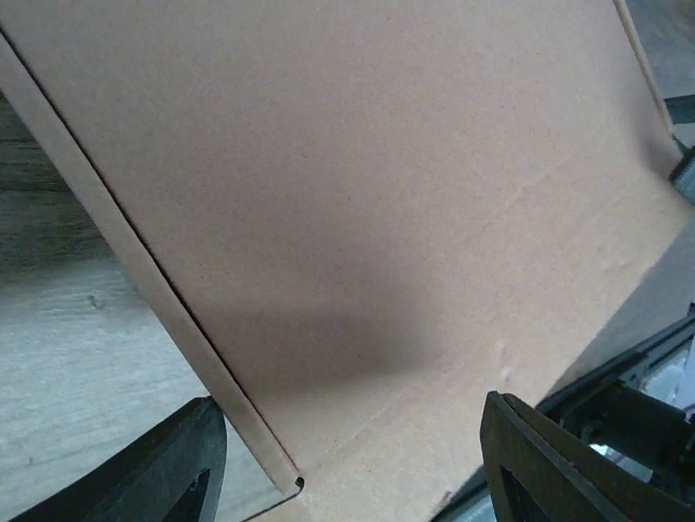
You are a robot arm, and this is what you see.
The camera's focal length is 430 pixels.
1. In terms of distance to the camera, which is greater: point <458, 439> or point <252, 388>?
Point <458, 439>.
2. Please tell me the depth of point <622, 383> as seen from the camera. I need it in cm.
Around 42.2 cm.
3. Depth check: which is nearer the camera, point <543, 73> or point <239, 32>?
Point <239, 32>.
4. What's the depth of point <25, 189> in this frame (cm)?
Around 11.4 cm.
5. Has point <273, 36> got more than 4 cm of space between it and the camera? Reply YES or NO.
YES.
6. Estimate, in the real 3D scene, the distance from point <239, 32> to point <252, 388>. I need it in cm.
Around 8.0 cm.
